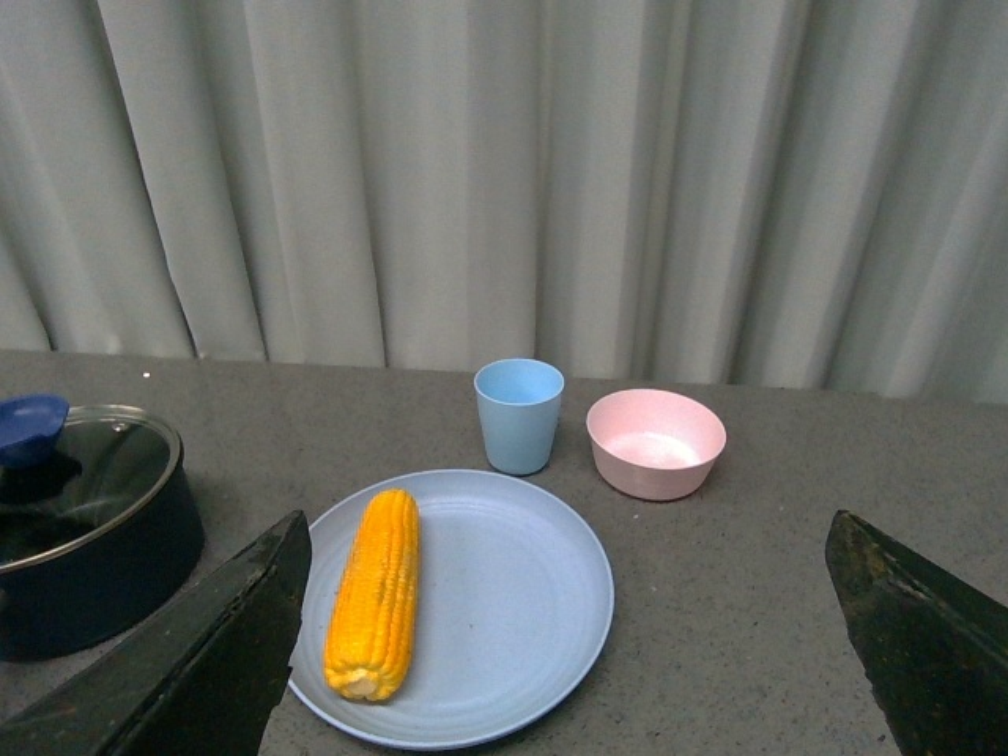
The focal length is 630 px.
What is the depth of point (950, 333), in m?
0.649
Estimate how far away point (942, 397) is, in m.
0.692
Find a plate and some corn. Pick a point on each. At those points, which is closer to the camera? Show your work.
Plate: at (504, 597), depth: about 43.9 cm
Corn: at (377, 591), depth: about 38.3 cm
Compare the depths: 38.3 < 43.9
Closer to the camera: corn
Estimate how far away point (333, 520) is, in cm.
47.3
